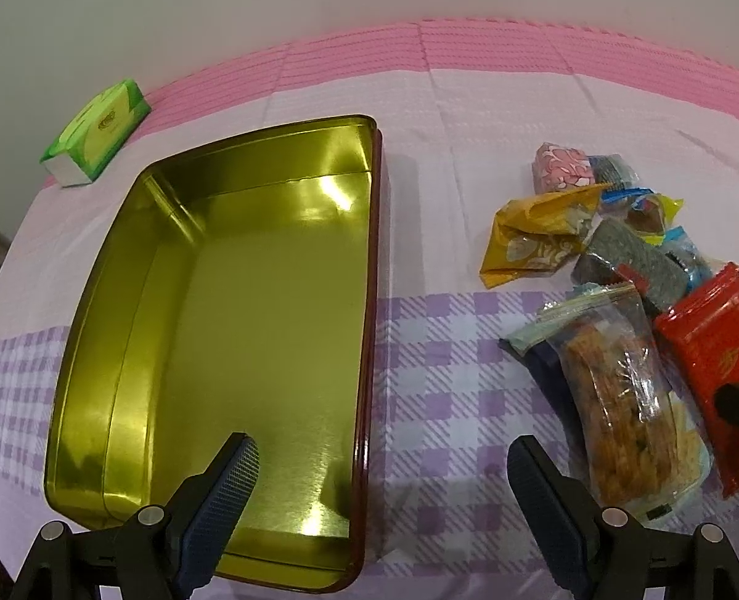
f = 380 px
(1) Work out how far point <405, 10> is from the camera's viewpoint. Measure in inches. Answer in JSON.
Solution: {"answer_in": 14.5}
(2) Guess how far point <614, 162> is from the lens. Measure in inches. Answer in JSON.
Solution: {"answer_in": 7.9}
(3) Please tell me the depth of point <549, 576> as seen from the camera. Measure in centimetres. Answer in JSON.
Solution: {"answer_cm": 12.1}
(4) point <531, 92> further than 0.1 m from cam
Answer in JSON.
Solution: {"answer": true}
